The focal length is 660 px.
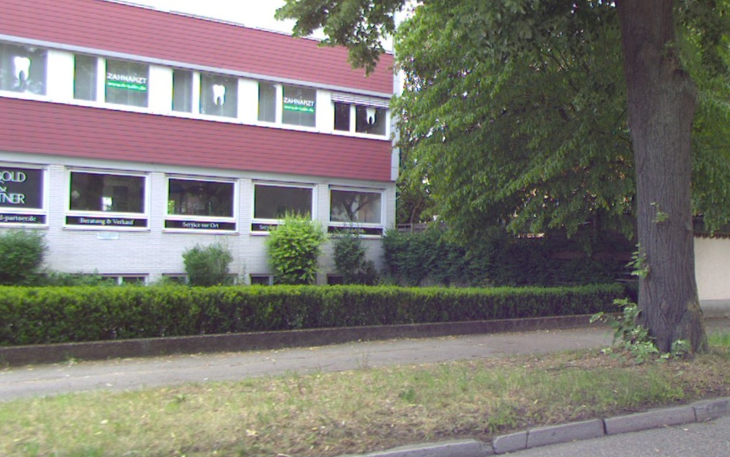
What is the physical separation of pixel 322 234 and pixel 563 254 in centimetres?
980

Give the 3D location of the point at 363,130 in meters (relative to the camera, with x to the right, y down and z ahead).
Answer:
(0.00, -3.33, 23.53)

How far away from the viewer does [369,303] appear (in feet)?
34.7

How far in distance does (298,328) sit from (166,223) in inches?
483

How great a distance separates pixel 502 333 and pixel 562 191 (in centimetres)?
432

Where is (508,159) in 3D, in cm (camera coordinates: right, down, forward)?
(296, -136, 1341)

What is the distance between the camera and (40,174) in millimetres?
19570

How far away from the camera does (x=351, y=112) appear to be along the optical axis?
23496 millimetres

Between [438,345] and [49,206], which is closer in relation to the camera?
[438,345]

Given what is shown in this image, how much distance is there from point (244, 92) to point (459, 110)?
10.4 m

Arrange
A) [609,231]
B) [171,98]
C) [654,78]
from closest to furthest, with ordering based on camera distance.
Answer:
[654,78] < [609,231] < [171,98]

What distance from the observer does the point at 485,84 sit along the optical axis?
1423 centimetres

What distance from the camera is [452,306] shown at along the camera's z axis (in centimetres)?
1137

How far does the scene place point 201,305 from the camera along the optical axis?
380 inches

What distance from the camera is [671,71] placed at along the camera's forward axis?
24.4 feet

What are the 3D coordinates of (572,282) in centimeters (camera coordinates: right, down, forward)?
(400, 99, 1241)

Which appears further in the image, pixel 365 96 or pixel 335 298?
pixel 365 96

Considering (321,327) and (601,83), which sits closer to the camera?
(321,327)

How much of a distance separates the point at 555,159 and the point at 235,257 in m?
12.5

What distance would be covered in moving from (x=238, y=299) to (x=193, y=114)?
12539 mm

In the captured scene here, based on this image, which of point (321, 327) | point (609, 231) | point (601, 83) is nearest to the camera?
point (321, 327)

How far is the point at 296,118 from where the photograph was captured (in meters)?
22.4

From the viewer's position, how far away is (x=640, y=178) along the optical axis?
24.8ft
